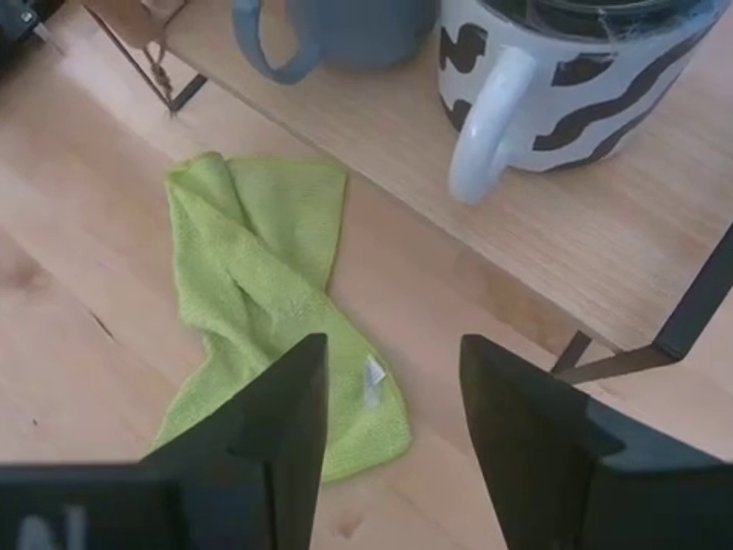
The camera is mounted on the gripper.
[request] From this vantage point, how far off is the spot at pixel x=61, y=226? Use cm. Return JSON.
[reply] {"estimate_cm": 43.3}
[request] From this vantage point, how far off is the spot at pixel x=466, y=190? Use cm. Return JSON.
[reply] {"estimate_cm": 19.7}
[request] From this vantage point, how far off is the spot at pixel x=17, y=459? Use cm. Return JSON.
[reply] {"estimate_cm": 37.8}
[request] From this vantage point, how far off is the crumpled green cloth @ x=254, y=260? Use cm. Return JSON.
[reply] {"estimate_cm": 37.6}
